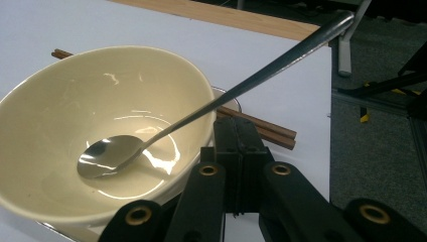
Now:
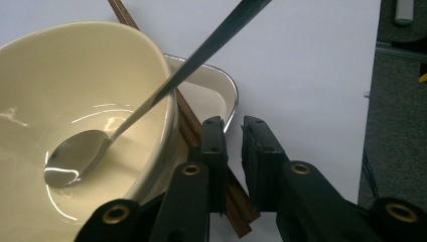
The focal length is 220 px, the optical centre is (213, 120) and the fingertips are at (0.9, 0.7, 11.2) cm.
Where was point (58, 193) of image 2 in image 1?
[88, 182]
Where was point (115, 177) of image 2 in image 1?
[141, 178]
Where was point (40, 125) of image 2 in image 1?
[78, 124]
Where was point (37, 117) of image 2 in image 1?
[77, 117]
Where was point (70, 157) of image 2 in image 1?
[104, 154]
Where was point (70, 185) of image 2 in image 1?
[100, 177]
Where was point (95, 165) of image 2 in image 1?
[127, 163]
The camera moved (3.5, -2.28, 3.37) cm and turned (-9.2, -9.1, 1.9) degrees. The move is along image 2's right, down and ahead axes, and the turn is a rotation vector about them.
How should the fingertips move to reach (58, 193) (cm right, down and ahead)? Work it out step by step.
Match in image 1: (88, 182)
Lens distortion: small
Corrected for the turn = (88, 182) rotated by (9.2, 9.1, -1.9) degrees = (135, 145)
Disparity in x = 135 − 58 = 77 px
Pixels from centre = 135 − 213 = -78 px
Depth = (focal length × move right − pixels from centre × move ahead) / disparity = (220 × 3.5 − (-78) × 3.37) / 77 = (770 − (-262.86)) / 77 = 1032.86 / 77 = 13.4 cm
Right of the camera = (x − centre x) × depth / focal length = (58 − 213) × 13.4 / 220 = -9.4 cm
Down from the camera = (y − centre y) × depth / focal length = (193 − 120) × 13.4 / 220 = 4.4 cm
From the fingertips = (right, down, depth) − fingertips = (-9.4, 4.4, 13.4) − (0.9, 0.7, 11.2) = (-10.3, 3.7, 2.2) cm
Would closing now pinch that exact spot? no
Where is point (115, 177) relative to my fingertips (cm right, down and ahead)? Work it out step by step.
Match in image 1: (141, 178)
Lens distortion: small
Corrected for the turn = (141, 178) rotated by (9.2, 9.1, -1.9) degrees = (181, 142)
Disparity in x = 181 − 115 = 66 px
Pixels from centre = 181 − 213 = -32 px
Depth = (focal length × move right − pixels from centre × move ahead) / disparity = (220 × 3.5 − (-32) × 3.37) / 66 = (770 − (-107.84)) / 66 = 877.84 / 66 = 13.3 cm
Right of the camera = (x − centre x) × depth / focal length = (115 − 213) × 13.3 / 220 = -5.9 cm
Down from the camera = (y − centre y) × depth / focal length = (177 − 120) × 13.3 / 220 = 3.4 cm
From the fingertips = (right, down, depth) − fingertips = (-5.9, 3.4, 13.3) − (0.9, 0.7, 11.2) = (-6.8, 2.7, 2.1) cm
Would closing now pinch that exact spot? no
